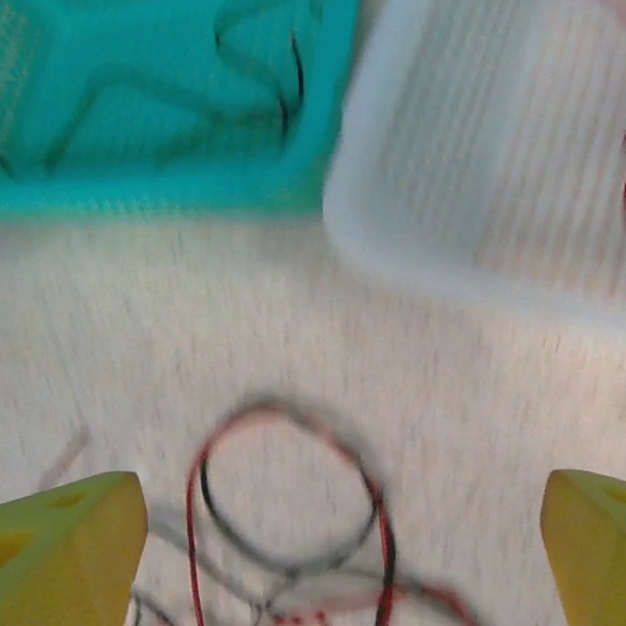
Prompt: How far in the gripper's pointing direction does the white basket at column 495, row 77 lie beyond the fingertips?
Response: That'd be 10 in.

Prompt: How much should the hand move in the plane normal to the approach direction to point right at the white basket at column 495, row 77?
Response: It's 3 in right and 2 in up in the gripper's frame.

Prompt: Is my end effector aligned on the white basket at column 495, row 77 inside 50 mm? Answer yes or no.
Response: No.

